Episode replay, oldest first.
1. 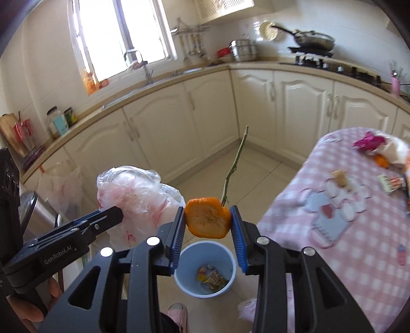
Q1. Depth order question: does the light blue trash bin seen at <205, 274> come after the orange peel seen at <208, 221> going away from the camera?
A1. Yes

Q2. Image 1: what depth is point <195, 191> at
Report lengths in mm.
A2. 1176 millimetres

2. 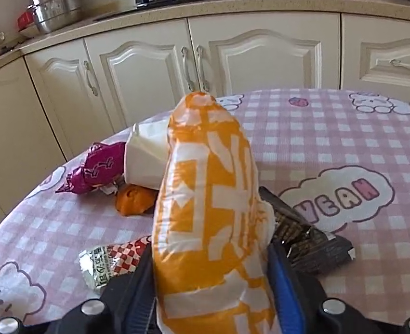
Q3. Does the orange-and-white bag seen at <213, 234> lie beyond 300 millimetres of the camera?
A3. No

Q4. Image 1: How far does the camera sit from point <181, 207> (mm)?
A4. 114 millimetres

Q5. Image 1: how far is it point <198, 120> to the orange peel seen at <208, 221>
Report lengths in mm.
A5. 1090 millimetres

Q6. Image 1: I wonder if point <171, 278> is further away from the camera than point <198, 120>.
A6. No

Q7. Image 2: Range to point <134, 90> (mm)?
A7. 956 millimetres

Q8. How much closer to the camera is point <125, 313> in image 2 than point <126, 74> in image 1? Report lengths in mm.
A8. 1051 millimetres

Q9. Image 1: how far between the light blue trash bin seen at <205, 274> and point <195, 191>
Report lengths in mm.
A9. 634 millimetres

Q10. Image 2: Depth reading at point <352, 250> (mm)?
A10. 159 millimetres

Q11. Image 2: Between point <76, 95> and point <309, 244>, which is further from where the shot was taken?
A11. Point <76, 95>

